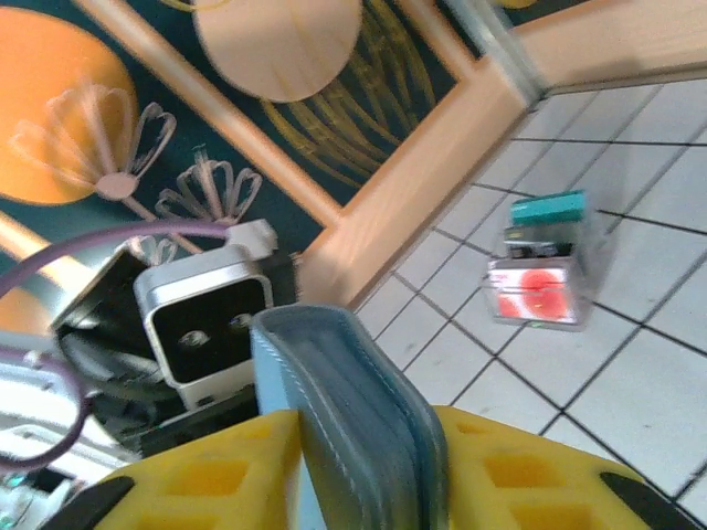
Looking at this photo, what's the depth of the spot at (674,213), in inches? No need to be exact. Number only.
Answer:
16
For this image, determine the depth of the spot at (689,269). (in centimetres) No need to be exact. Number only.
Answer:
37
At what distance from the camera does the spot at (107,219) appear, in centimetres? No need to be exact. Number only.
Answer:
68
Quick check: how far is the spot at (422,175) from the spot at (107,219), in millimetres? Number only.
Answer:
535
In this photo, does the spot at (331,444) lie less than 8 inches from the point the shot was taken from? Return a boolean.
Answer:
True
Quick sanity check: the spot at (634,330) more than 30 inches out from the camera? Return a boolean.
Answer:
False
